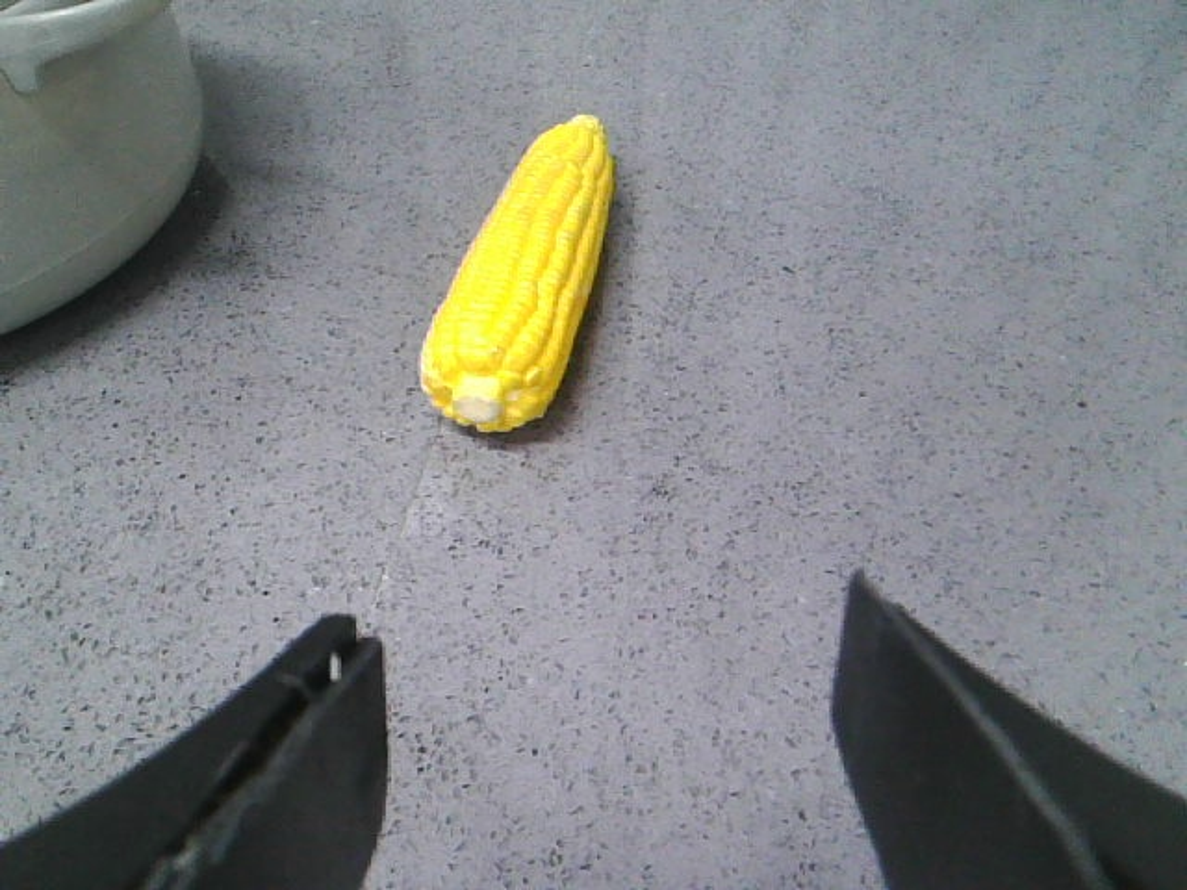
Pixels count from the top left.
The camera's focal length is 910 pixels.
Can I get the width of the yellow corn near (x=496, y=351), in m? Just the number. 0.048
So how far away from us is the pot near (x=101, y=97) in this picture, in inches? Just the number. 12.8
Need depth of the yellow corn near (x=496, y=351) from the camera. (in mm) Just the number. 305
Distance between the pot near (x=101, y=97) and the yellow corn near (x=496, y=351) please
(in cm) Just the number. 17.0
